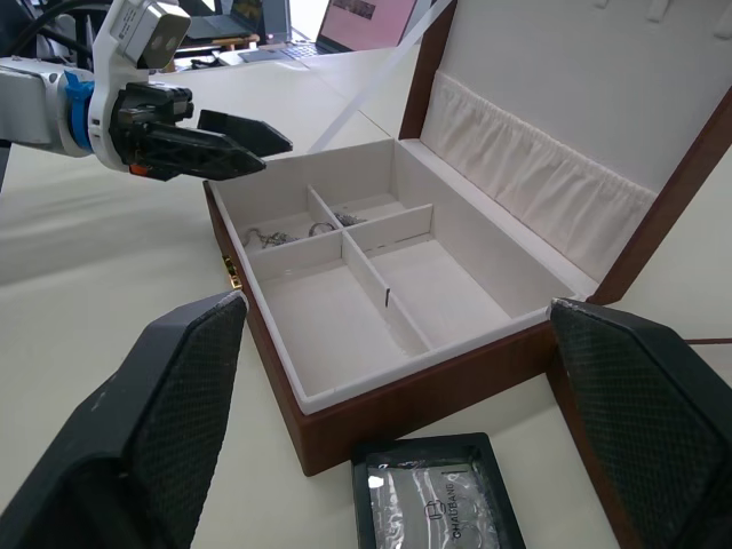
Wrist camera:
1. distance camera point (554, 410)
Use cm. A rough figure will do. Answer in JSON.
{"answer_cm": 26}
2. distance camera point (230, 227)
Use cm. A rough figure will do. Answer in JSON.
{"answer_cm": 28}
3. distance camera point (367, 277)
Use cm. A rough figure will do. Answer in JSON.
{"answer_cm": 31}
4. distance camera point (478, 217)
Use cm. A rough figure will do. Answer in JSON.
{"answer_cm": 31}
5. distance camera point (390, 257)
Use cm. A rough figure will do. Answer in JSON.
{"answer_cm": 35}
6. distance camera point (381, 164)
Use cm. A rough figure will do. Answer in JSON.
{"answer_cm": 39}
